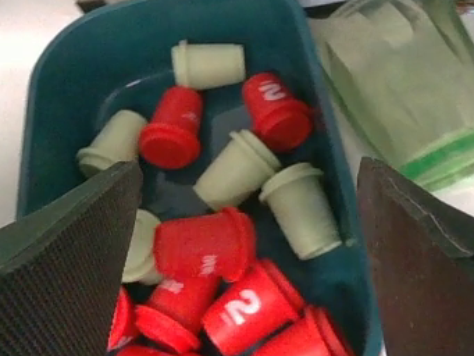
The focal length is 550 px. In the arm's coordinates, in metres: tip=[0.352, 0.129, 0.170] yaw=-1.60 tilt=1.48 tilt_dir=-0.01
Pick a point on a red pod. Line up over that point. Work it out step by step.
Red pod: pixel (262, 302)
Spot straight below the gripper: (306, 306)
Offset right in the image ≈ -0.021 m
Offset up in the image ≈ 0.002 m
Image right, in the arm's axes = (cos(yaw), sin(yaw)) = (cos(-1.60), sin(-1.60)) = (-0.029, -1.000)
Image up, in the arm's axes = (-sin(yaw), cos(yaw)) = (1.000, -0.029)
Move = offset right * image right + offset up * image up = -0.021 * (-0.029, -1.000) + 0.002 * (1.000, -0.029) = (0.003, 0.021) m
Goal = tip + move = (0.352, 0.129) + (0.003, 0.021) = (0.355, 0.150) m
Distance to move = sqrt(0.003^2 + 0.021^2) = 0.021 m
Lined up before moving (within 0.02 m)? 0.021 >= 0.02, so no
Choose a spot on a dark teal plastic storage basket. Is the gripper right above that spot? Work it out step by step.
Dark teal plastic storage basket: pixel (103, 66)
Spot straight below the gripper: (306, 306)
Offset right in the image ≈ -0.122 m
Offset up in the image ≈ 0.158 m
Image right, in the arm's axes = (cos(yaw), sin(yaw)) = (cos(-1.60), sin(-1.60)) = (-0.029, -1.000)
Image up, in the arm's axes = (-sin(yaw), cos(yaw)) = (1.000, -0.029)
Move = offset right * image right + offset up * image up = -0.122 * (-0.029, -1.000) + 0.158 * (1.000, -0.029) = (0.162, 0.117) m
Goal = tip + move = (0.352, 0.129) + (0.162, 0.117) = (0.514, 0.246) m
Distance to move = sqrt(0.162^2 + 0.117^2) = 0.200 m
Lined up (within 0.02 m)? 0.200 >= 0.02, so no
